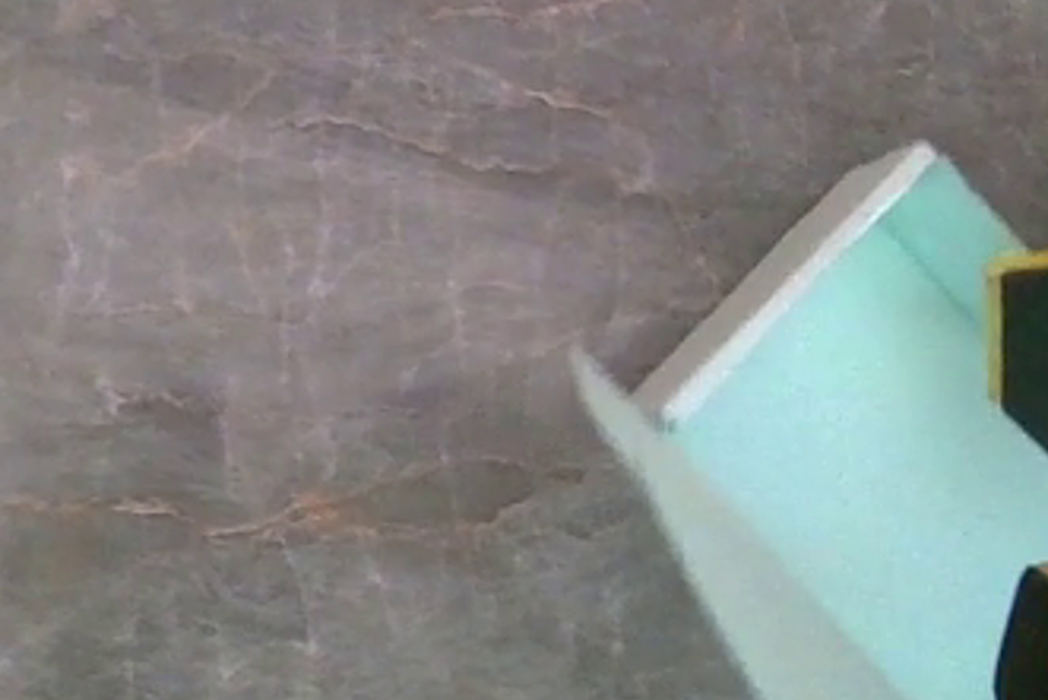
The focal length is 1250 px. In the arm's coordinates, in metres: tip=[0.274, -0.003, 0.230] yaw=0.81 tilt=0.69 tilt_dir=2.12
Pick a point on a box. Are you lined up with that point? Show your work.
Box: at (840, 422)
Spot straight below the gripper: (205, 504)
Gap right in the picture ~ 0.169 m
Gap up in the picture ~ 0.018 m
Picture right, in the arm's axes = (cos(yaw), sin(yaw)) = (cos(0.81), sin(0.81)) = (0.689, 0.724)
Picture up, in the arm's axes = (-sin(yaw), cos(yaw)) = (-0.724, 0.689)
Move = gap right * picture right + gap up * picture up = 0.169 * (0.689, 0.724) + 0.018 * (-0.724, 0.689) = (0.103, 0.135) m
Goal = tip + move = (0.274, -0.003) + (0.103, 0.135) = (0.377, 0.132) m
Length of the move = sqrt(0.103**2 + 0.135**2) = 0.170 m
Lined up (within 0.02 m)? 0.170 >= 0.02, so no
